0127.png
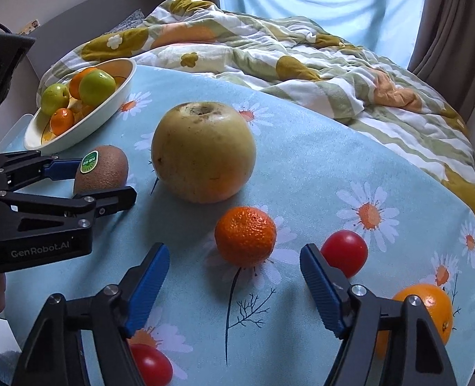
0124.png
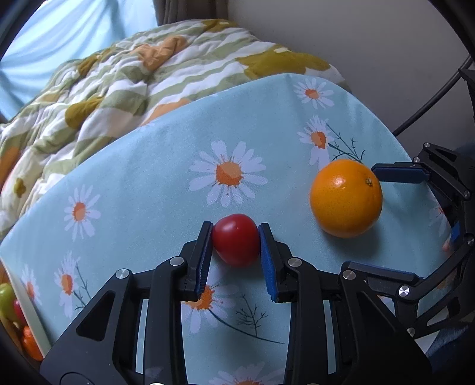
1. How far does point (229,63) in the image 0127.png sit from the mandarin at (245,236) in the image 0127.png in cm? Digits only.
64.2
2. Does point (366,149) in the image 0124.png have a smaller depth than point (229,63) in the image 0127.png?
Yes.
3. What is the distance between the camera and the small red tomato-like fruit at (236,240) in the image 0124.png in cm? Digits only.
10.0
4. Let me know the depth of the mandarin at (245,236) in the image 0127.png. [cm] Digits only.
11.2
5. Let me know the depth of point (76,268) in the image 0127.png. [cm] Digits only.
12.9
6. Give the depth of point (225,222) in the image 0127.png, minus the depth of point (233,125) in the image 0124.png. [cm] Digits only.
-4.9
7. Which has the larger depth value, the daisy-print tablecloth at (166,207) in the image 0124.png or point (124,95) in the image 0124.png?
point (124,95) in the image 0124.png
